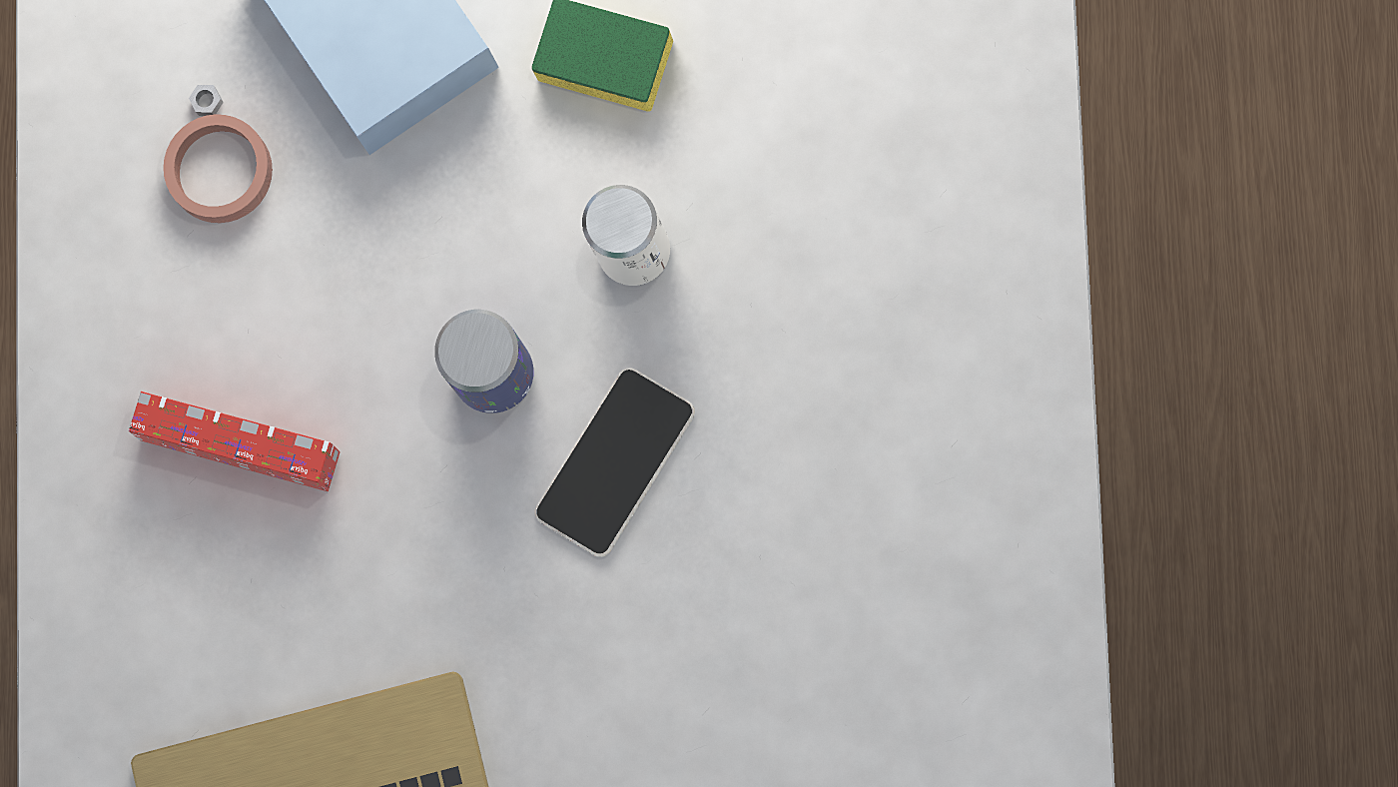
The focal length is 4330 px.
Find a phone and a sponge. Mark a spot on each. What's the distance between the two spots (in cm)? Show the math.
Phone: at (614, 461), depth ≈ 385.2 cm
Sponge: at (602, 54), depth ≈ 389.1 cm
Difference in the image plane ≈ 36.6 cm
Depth difference = 389.1 − 385.2 = 3.9 cm
Straight-line distance = √(difference in the image plane² + depth difference²) = √(36.6² + 3.9²) = 36.8 cm
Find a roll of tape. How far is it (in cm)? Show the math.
Pixel: (195, 134)
Opposite edges: (179, 130), (256, 206)
Size in the image = √((256 − 179)² + (206 − 130)²) = 108 px
Actual size ≈ 10.1 cm
Depth = focal length × actual size / size in the image = 4330 × 10.1 / 108 = 404.9 cm
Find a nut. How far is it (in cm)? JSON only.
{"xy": [200, 93], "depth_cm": 395.3}
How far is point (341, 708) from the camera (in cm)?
383.1
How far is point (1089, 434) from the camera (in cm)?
382.5
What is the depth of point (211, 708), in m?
3.854
